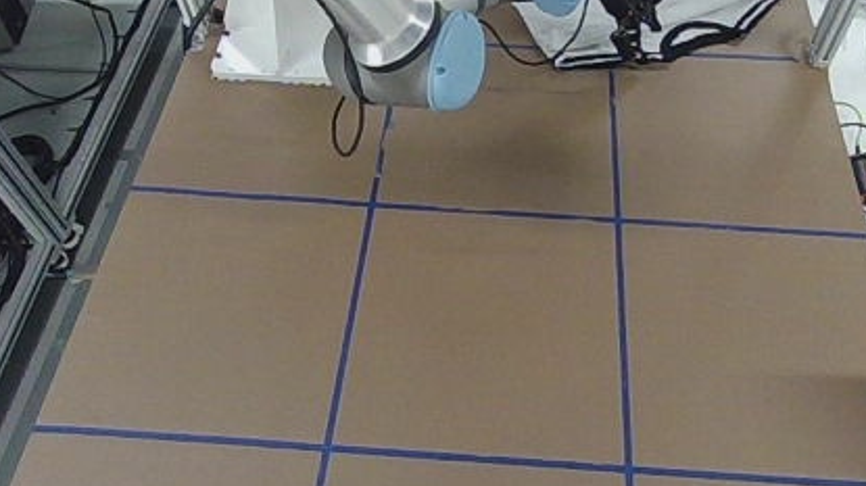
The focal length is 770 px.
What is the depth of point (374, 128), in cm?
134.9
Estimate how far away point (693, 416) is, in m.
1.051
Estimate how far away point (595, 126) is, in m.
1.355
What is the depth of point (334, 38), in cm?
95.9
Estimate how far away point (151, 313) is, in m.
1.138
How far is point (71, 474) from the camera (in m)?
1.003
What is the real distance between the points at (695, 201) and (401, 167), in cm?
49.0
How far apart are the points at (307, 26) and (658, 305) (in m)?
0.809
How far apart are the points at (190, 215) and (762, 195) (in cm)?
93.3
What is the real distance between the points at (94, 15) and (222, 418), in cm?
205.7
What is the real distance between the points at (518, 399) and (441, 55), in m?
0.482
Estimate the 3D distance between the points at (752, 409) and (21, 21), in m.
2.569
